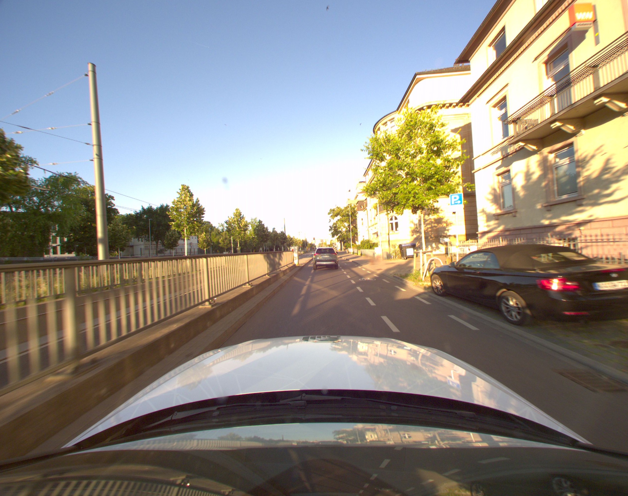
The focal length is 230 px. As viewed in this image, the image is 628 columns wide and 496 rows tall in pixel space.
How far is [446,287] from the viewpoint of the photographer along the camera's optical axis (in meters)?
6.63

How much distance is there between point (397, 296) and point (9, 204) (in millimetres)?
11614

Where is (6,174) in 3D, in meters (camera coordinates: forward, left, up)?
(7.09, 9.40, 2.15)

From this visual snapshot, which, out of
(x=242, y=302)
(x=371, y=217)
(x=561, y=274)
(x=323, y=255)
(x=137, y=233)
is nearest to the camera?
(x=561, y=274)

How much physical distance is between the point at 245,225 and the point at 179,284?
76.6 feet

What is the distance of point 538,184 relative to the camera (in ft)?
32.8

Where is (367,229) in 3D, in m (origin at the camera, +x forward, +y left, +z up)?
(51.57, -10.78, 3.64)

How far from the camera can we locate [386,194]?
9.78m

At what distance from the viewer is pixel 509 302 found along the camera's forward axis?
4.45 metres

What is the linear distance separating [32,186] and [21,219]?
5074cm

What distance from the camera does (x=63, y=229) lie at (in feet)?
141

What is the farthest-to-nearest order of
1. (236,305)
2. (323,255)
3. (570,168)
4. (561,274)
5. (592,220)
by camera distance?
(323,255) → (570,168) → (592,220) → (236,305) → (561,274)

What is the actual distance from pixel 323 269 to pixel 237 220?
13617 mm

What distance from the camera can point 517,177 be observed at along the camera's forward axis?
11069 millimetres

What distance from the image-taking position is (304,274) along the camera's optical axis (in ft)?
49.1

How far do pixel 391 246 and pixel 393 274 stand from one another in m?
16.1

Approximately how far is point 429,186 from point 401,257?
13.7 m

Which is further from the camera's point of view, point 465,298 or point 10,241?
point 10,241

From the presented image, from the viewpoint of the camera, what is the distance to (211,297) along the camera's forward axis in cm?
481

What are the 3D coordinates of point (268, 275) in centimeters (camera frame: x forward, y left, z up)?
(978, 207, -117)

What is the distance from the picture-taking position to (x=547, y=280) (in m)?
3.79
